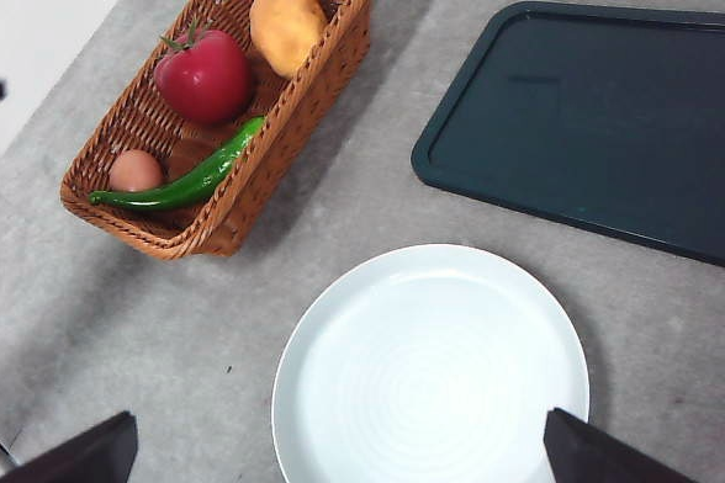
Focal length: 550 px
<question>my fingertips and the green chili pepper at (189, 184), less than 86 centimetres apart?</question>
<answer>yes</answer>
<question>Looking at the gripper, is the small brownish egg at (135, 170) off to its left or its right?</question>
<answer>The small brownish egg at (135, 170)? left.</answer>
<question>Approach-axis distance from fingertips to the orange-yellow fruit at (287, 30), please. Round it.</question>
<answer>0.38 metres in the pointing direction.</answer>
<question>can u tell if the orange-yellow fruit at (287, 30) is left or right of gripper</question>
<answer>Left, judging by the image.</answer>
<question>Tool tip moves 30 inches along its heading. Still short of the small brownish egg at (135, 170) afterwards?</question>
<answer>no</answer>
